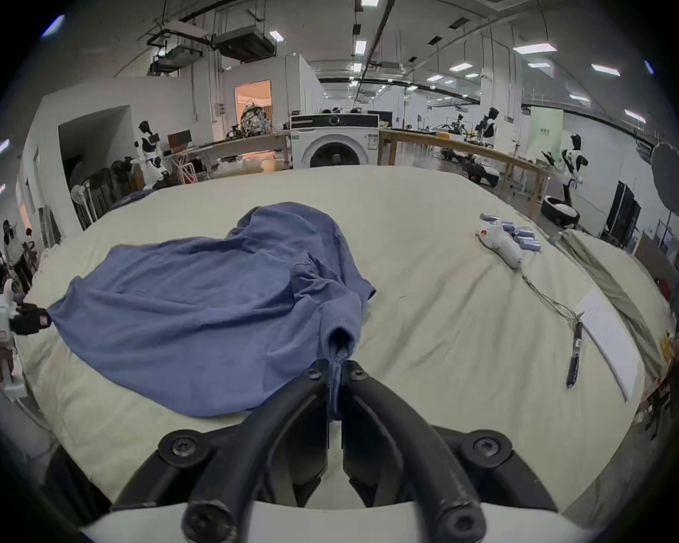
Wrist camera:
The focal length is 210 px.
Input: which one closer to camera, the point at [428, 361] or the point at [180, 200]?
A) the point at [428, 361] B) the point at [180, 200]
Output: A
Input: Find the distance between the point at [244, 347] and the camera.
A) 516 mm B) 303 mm C) 879 mm D) 178 mm
Output: D
Input: Range to the point at [307, 164]?
A) 2628 mm B) 1330 mm
Output: B
Input: Let me check the distance from the point at [307, 164] to the point at [195, 323].
A) 2872 mm B) 659 mm C) 1376 mm D) 316 mm
Output: C
Input: Along the viewing direction, how far away is the point at [195, 323]?
A) 149 mm B) 216 mm C) 453 mm D) 313 mm
Output: B
Input: Of the two, the point at [272, 238] and the point at [381, 105], which is closest to the camera?
A) the point at [272, 238] B) the point at [381, 105]
Output: A
Input: how far the point at [381, 105] from the point at [244, 347]
A) 5085 mm B) 8298 mm
Output: B
